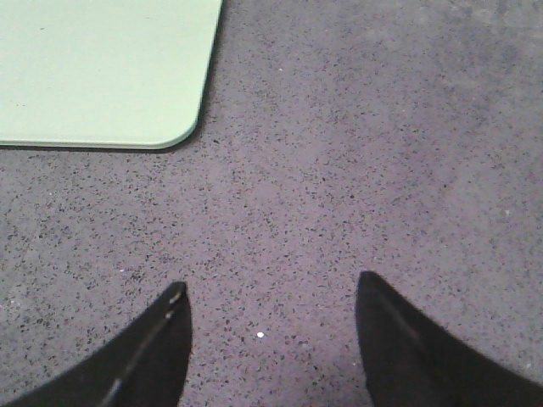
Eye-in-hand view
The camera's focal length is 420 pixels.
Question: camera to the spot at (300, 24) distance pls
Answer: 463 mm

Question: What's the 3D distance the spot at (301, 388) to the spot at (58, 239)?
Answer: 199 mm

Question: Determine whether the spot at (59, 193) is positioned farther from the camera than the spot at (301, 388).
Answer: Yes

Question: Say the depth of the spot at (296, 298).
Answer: 274 mm

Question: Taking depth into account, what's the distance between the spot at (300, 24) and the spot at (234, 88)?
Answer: 126 mm

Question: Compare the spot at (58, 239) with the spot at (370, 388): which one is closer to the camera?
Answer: The spot at (370, 388)

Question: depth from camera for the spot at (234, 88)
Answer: 402 mm

